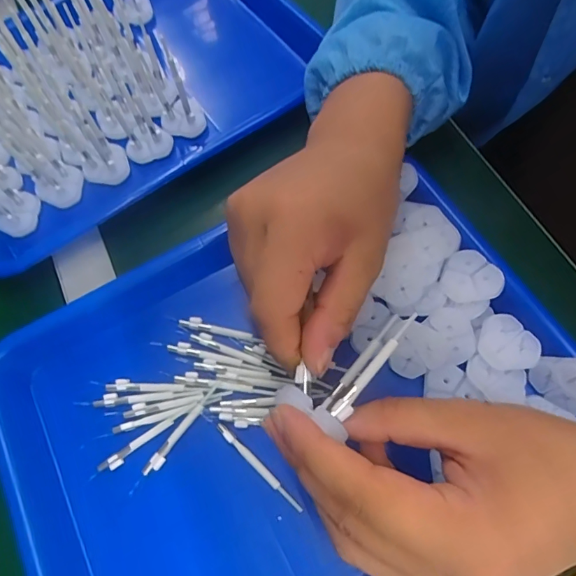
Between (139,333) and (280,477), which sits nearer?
(280,477)

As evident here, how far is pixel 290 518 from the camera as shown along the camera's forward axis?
25.8 cm

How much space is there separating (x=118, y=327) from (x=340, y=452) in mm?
197

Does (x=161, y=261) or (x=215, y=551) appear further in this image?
(x=161, y=261)

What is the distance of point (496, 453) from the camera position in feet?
0.571

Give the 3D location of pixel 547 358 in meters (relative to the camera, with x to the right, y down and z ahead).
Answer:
(0.158, 0.043, 0.265)

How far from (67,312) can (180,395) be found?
0.094m

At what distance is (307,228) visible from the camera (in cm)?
19.2

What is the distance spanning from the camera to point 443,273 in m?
0.283

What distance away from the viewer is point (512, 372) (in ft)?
0.871

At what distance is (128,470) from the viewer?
27.0 centimetres

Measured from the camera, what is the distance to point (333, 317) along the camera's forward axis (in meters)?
0.207

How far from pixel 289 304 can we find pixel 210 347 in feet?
0.391

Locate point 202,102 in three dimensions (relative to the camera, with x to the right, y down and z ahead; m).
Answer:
(-0.076, -0.165, 0.388)

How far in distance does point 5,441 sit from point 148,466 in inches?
3.47

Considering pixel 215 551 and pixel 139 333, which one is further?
pixel 139 333

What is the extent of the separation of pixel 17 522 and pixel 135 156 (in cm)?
26.7

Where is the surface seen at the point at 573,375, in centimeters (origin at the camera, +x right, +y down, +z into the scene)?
(16.6, 5.1, 25.4)

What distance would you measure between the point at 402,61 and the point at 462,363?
190 millimetres

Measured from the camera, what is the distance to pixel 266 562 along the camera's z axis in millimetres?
249

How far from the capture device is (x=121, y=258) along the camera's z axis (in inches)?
13.85
